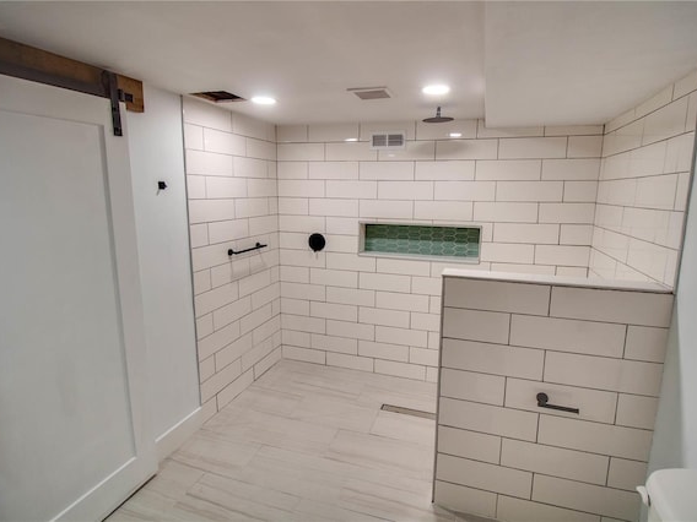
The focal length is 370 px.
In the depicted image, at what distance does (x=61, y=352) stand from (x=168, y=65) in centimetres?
125

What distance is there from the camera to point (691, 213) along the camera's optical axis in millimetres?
1225

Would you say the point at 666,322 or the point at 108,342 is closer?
the point at 666,322

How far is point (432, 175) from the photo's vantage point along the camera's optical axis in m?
2.69

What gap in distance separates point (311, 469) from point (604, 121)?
266 centimetres

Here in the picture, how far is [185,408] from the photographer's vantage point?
7.46ft

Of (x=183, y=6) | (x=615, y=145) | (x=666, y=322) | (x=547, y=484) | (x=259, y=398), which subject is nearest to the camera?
(x=183, y=6)

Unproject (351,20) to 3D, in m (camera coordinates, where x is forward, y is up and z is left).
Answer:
(1.09, 0.71, -0.01)

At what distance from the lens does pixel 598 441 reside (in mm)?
1424

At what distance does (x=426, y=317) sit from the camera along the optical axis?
2.85 meters

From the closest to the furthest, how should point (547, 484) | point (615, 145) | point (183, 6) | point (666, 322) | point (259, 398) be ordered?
point (183, 6) → point (666, 322) → point (547, 484) → point (615, 145) → point (259, 398)

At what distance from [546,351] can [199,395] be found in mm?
2032

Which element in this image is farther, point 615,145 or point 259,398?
point 259,398

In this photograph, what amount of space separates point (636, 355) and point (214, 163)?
7.78ft

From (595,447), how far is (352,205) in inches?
83.8

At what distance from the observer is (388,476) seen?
2.00 m

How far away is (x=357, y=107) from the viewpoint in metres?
2.26

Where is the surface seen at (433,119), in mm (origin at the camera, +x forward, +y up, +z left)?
(2085, 808, -488)

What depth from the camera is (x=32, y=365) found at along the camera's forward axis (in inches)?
55.9

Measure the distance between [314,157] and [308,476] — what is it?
87.0 inches

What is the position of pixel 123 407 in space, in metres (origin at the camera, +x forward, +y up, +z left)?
(1.78, -0.69, 1.06)

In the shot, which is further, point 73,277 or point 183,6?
point 73,277

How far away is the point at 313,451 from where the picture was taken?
219 cm
